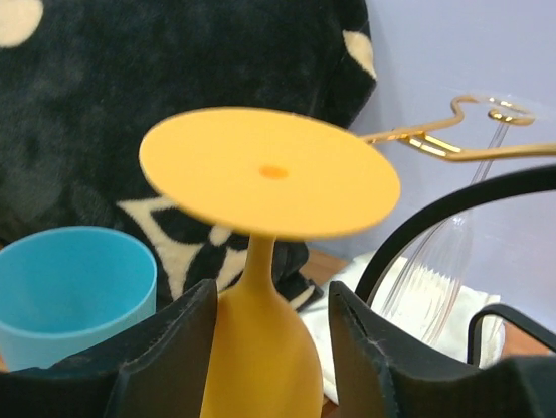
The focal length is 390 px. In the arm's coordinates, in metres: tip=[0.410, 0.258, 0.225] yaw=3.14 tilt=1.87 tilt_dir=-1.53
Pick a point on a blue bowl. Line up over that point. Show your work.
Blue bowl: pixel (66, 287)
Where the gripper would land: (271, 290)
Offset right in the image ≈ -0.117 m
Offset up in the image ≈ 0.068 m
Image right, in the arm's axes = (cos(yaw), sin(yaw)) = (cos(3.14), sin(3.14)) = (-1.000, 0.002)
Image up, in the arm's axes = (-sin(yaw), cos(yaw)) = (-0.002, -1.000)
Move = offset right × image right + offset up × image up = -0.117 × (-1.000, 0.002) + 0.068 × (-0.002, -1.000) = (0.117, -0.068) m
New position = tip + move = (0.410, 0.258) + (0.117, -0.068) = (0.527, 0.190) m
Distance to move = √(0.117² + (-0.068)²) = 0.135 m
Already lined up (within 0.02 m)? 0.135 ≥ 0.02, so no
